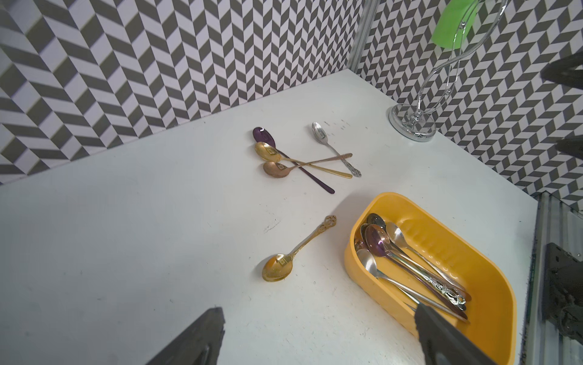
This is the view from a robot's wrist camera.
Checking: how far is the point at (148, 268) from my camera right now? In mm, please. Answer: roughly 279 mm
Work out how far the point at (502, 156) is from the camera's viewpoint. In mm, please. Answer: roughly 605 mm
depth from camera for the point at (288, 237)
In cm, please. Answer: roughly 34.5 cm
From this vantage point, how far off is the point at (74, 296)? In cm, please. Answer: roughly 24.7 cm
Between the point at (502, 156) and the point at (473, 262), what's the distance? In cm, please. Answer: roughly 46.5 cm
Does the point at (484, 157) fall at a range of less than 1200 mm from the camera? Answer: yes
